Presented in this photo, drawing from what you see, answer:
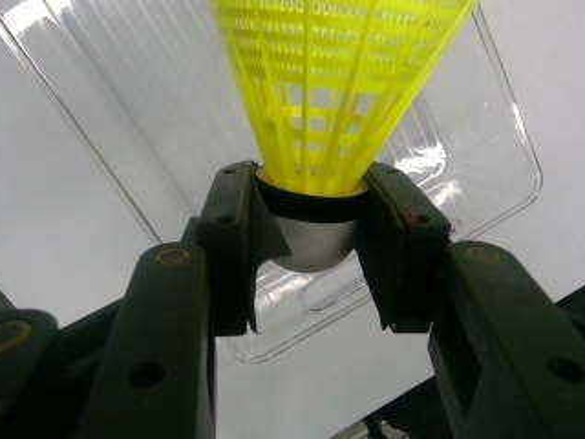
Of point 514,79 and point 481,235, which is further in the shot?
point 481,235

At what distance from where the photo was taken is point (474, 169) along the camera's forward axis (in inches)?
9.87

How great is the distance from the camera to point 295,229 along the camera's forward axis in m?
0.101

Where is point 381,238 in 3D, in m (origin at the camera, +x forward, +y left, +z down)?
(0.094, -0.021, 0.005)

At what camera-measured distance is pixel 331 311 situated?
261mm

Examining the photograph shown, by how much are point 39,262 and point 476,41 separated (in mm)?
282

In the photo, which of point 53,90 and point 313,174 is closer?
point 313,174

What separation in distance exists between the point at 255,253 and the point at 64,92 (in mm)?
169

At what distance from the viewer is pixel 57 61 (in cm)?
19.7

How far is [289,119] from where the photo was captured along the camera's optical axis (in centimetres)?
8.8

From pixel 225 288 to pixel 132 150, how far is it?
160 mm

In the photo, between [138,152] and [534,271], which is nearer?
[138,152]

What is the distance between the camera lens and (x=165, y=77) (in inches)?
8.16

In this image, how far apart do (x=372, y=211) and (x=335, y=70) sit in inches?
1.46

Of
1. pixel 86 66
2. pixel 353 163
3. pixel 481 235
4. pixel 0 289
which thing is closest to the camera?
pixel 353 163

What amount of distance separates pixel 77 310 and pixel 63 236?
46 mm

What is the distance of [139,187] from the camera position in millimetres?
220

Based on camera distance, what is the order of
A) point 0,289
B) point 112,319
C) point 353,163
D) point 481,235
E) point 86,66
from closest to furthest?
point 112,319, point 353,163, point 86,66, point 0,289, point 481,235

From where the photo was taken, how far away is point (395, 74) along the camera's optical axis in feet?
0.262

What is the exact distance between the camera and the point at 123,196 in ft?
0.720

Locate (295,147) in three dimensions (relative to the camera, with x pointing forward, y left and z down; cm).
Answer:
(9.3, -0.1, -1.7)

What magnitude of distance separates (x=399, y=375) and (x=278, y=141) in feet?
0.806

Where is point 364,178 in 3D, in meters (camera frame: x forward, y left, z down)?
(0.108, -0.020, -0.011)
